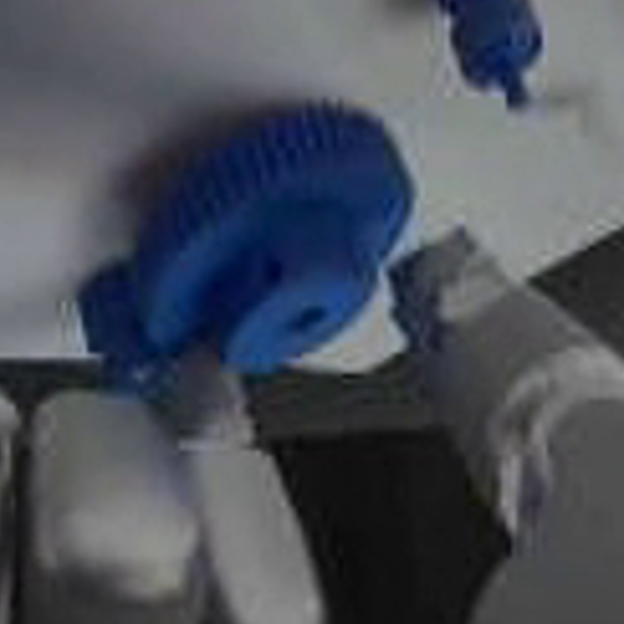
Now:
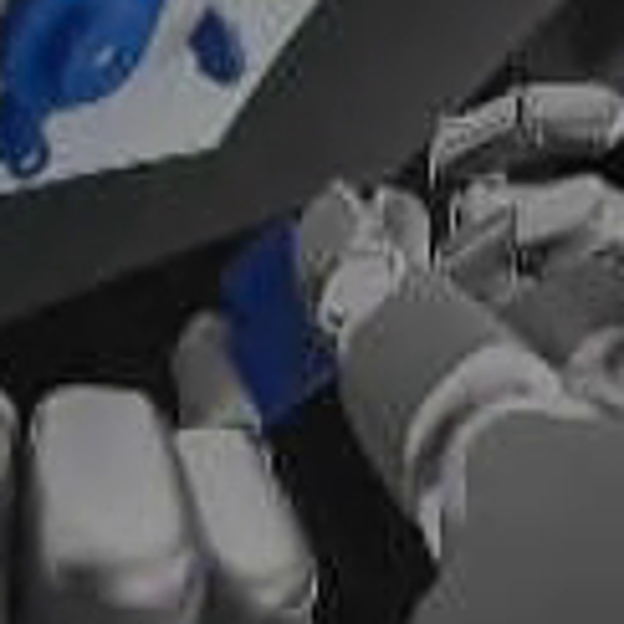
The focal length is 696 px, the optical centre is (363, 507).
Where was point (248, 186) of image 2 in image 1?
[379, 403]
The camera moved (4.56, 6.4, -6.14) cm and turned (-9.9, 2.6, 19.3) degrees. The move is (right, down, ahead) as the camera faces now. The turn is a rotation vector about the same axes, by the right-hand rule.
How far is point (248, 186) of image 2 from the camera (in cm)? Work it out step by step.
In image 1: (379, 403)
Lens distortion: too large to triangulate
Estimated depth ~ 46.7 cm
